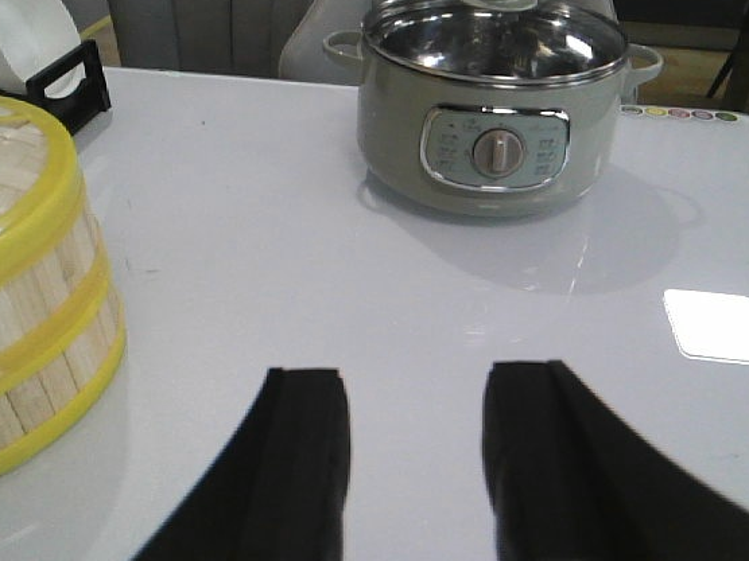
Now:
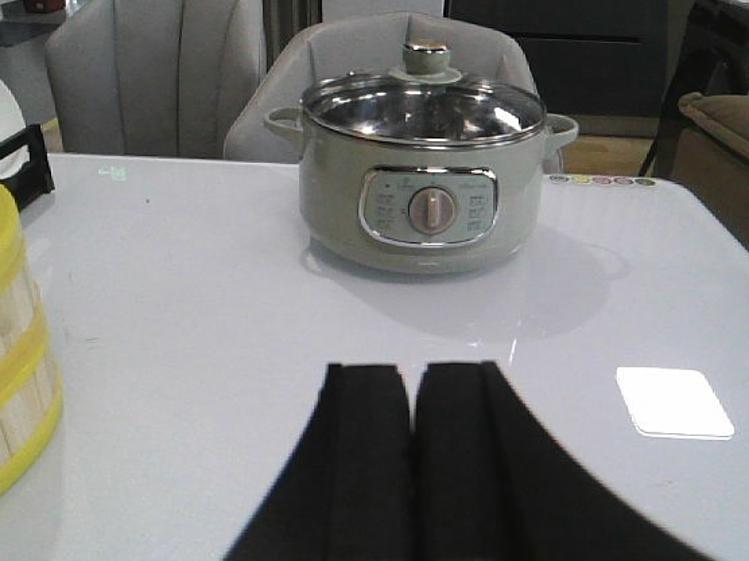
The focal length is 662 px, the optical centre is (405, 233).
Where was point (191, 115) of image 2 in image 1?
[246, 21]
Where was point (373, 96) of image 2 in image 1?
[438, 17]
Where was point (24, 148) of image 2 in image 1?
[81, 66]
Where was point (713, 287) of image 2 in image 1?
out of view
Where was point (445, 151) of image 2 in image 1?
[515, 90]
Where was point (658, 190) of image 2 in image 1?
[740, 127]
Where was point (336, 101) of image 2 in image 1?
[398, 24]
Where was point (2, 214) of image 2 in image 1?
[60, 154]
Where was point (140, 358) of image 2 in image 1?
[199, 293]
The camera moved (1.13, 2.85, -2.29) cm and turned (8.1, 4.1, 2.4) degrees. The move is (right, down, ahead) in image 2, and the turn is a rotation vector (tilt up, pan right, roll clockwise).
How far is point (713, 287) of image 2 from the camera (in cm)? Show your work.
Same point in image 1: out of view, so can't triangulate
Depth by eye ≈ 64.7 cm
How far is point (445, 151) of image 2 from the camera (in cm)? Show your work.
Same point in image 1: (515, 90)
Lens distortion: small
Without the rotation = (515, 90) rotated by (-8.1, -4.1, -2.4) degrees = (461, 183)
Parallax in y = 183 − 151 = 32 px
Pixels from centre = 183 − 233 = -50 px
Depth = (focal length × move down − pixels from centre × move ahead) / parallax = (662 × 2.85 − (-50) × (-2.29)) / 32 = (1886.7 − 114.5) / 32 = 1772.2 / 32 = 55.4 cm
